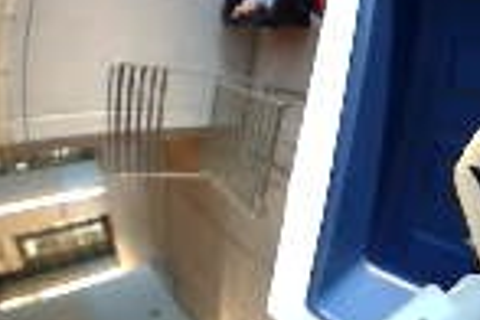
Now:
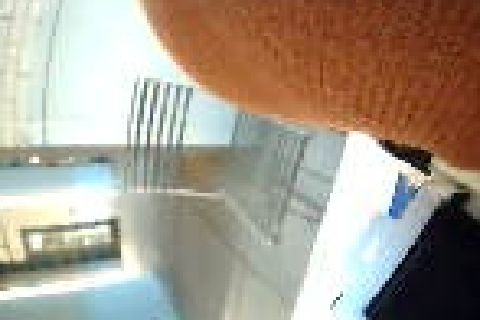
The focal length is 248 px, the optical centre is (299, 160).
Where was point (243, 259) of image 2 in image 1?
[233, 238]
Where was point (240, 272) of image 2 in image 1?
[231, 251]
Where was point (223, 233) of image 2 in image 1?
[212, 214]
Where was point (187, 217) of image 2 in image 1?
[176, 202]
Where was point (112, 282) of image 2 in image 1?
[110, 278]
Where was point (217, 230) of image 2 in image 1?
[205, 211]
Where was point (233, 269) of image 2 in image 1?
[224, 249]
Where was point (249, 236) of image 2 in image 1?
[236, 214]
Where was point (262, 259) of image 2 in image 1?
[250, 235]
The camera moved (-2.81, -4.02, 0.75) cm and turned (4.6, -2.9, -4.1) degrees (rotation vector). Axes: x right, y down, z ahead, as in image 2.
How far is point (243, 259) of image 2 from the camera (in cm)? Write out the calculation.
In image 1: (233, 238)
Lens distortion: too large to triangulate
Depth by eye ≈ 183.8 cm
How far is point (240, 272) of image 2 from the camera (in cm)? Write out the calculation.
In image 1: (231, 251)
Lens distortion: too large to triangulate
Depth by eye ≈ 187.6 cm
